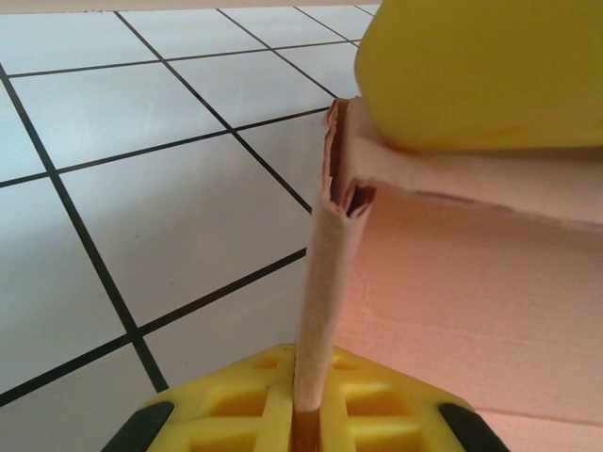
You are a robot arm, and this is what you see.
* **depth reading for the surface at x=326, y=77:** 0.313 m
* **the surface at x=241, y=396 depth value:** 0.072 m
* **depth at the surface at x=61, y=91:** 0.226 m
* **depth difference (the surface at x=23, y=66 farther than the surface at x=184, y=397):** 0.171 m
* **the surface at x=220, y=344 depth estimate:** 0.136 m
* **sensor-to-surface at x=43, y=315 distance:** 0.131 m
